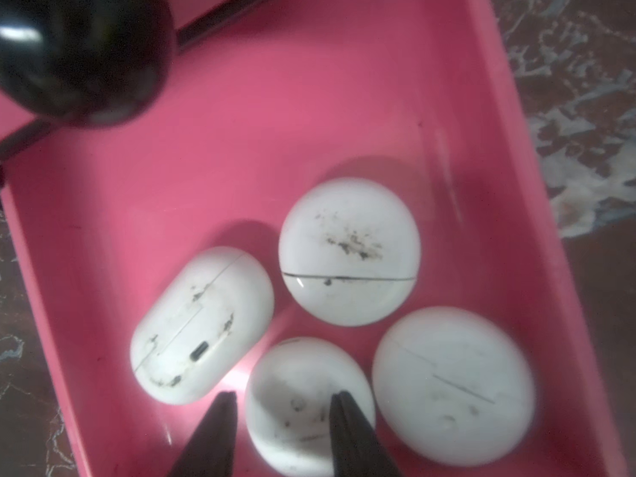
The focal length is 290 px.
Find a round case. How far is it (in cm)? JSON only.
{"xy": [295, 433], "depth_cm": 10.0}
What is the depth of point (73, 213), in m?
0.13
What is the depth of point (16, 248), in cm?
11.0
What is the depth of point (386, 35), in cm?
11.0
